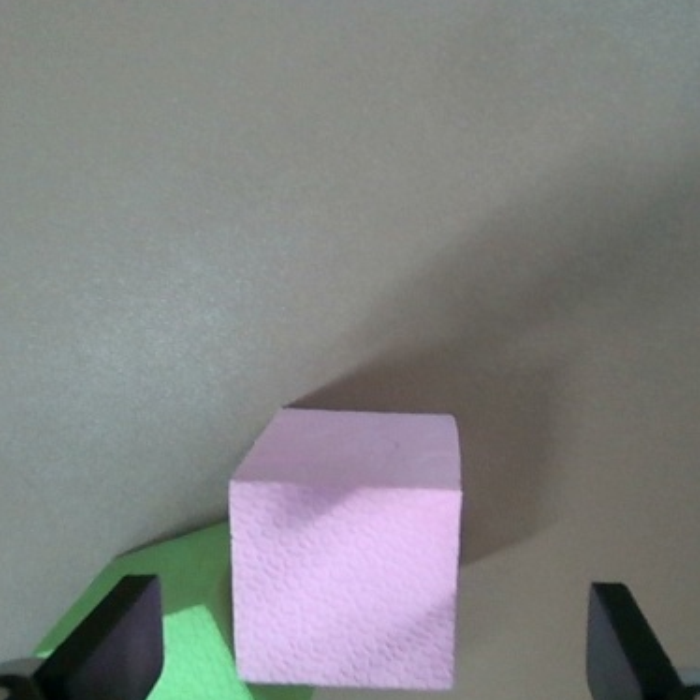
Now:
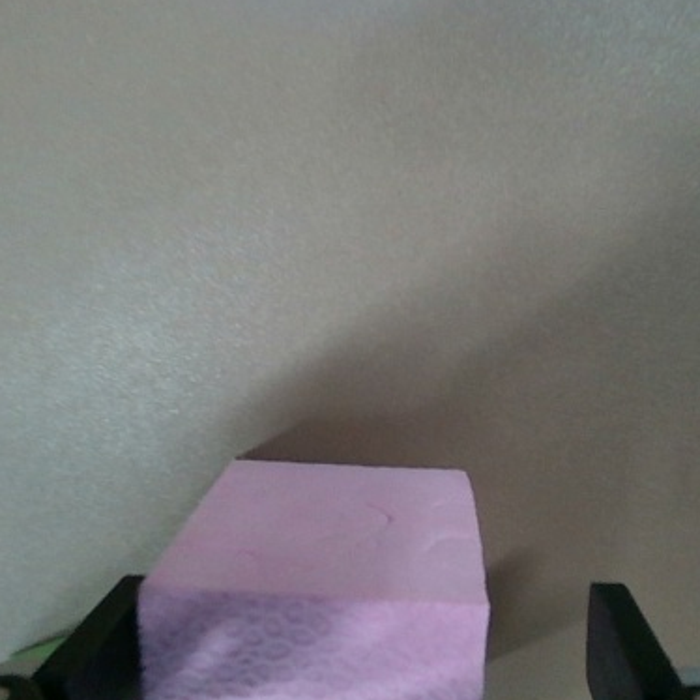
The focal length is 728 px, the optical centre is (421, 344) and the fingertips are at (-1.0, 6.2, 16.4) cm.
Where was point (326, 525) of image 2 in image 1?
[351, 448]
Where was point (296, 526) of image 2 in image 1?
[330, 449]
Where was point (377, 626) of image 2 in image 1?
[384, 508]
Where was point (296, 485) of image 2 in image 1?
[330, 425]
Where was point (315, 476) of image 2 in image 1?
[342, 419]
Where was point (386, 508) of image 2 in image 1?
[394, 438]
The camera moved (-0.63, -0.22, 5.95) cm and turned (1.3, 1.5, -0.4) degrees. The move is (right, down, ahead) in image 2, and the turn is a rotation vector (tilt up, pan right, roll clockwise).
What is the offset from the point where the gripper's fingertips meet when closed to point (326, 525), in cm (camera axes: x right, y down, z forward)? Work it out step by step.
Match in image 1: (351, 448)
Lens distortion: small
With the camera's turn undone = (351, 448) rotated by (-1.3, -1.5, 0.4) degrees = (331, 465)
Parallax in y = 465 - 525 = -60 px
Pixels from centre = 465 - 344 = 121 px
Depth = (focal length * move down - pixels from centre * move ahead) / parallax = (728 * (-0.22) - 121 * 5.95) / (-60) = (-160.16 - 719.95) / (-60) = -880.11 / (-60) = 14.7 cm
Right of the camera = (x - centre x) * depth / focal length = (326 - 421) * 14.7 / 728 = -1.9 cm
Down from the camera = (y - centre y) * depth / focal length = (525 - 344) * 14.7 / 728 = 3.7 cm
From the fingertips = (right, down, depth) - fingertips = (-1.9, 3.7, 14.7) - (-1.0, 6.2, 16.4) = (-0.9, -2.5, -1.7) cm
Would closing now pinch that exact spot? no
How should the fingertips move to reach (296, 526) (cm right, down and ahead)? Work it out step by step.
Match in image 1: (330, 449)
Lens distortion: small
With the camera's turn undone = (330, 449) rotated by (-1.3, -1.5, 0.4) degrees = (309, 466)
Parallax in y = 466 - 526 = -60 px
Pixels from centre = 466 - 344 = 122 px
Depth = (focal length * move down - pixels from centre * move ahead) / parallax = (728 * (-0.22) - 122 * 5.95) / (-60) = (-160.16 - 725.9) / (-60) = -886.06 / (-60) = 14.8 cm
Right of the camera = (x - centre x) * depth / focal length = (296 - 421) * 14.8 / 728 = -2.5 cm
Down from the camera = (y - centre y) * depth / focal length = (526 - 344) * 14.8 / 728 = 3.7 cm
From the fingertips = (right, down, depth) - fingertips = (-2.5, 3.7, 14.8) - (-1.0, 6.2, 16.4) = (-1.5, -2.5, -1.6) cm
Would closing now pinch that exact spot? no
